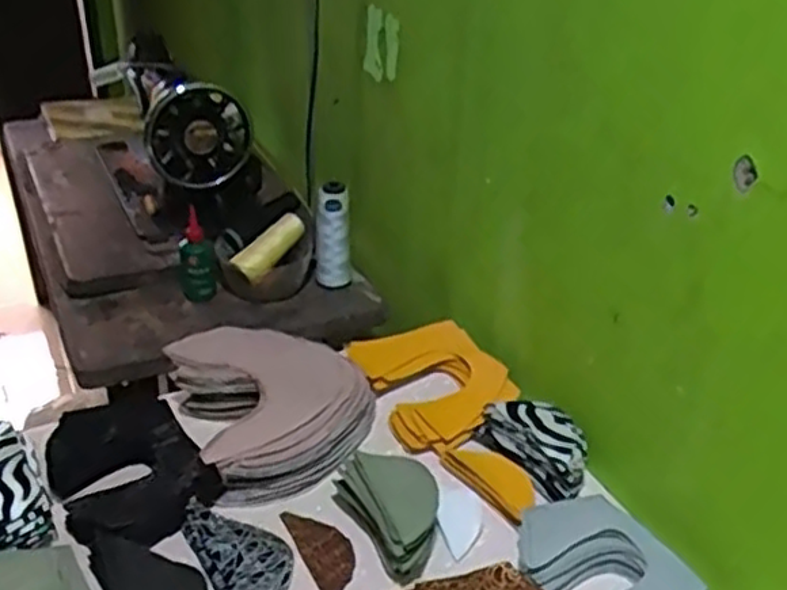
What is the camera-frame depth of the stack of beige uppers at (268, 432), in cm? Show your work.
Opposite edges: (179, 411), (375, 411)
True size across the line of sight ≈ 19.6 cm
Apparent size = 375 − 179 = 196 px
Focal length ≈ 850 px
Depth = focal length × true size ÷ apparent size = 850 × 19.6 ÷ 196 = 85.0 cm
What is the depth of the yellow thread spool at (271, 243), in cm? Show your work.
Opposite edges: (240, 274), (303, 222)
True size across the line of sight ≈ 10.4 cm
Apparent size = √((303 − 240)² + (274 − 222)²) = 82 px
Depth = focal length × true size ÷ apparent size = 850 × 10.4 ÷ 82 = 107.8 cm
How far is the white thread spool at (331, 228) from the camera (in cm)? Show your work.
Opposite edges: (333, 180), (333, 289)
True size across the line of sight ≈ 14.1 cm
Apparent size = 289 − 180 = 109 px
Depth = focal length × true size ÷ apparent size = 850 × 14.1 ÷ 109 = 110.0 cm
